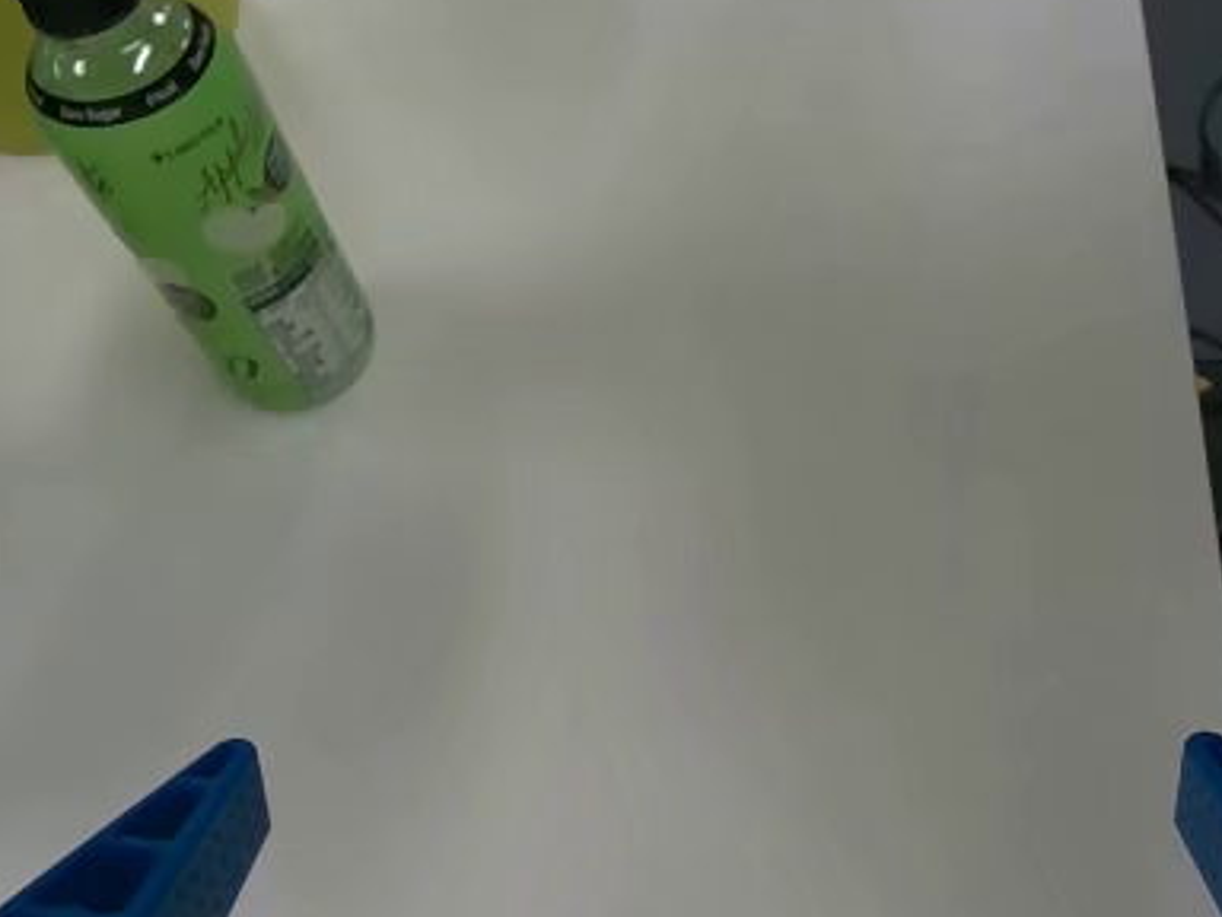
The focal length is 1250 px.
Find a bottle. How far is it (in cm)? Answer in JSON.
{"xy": [170, 132], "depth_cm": 36.1}
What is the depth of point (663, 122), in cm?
56.2
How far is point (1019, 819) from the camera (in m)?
0.41
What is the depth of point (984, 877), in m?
0.40
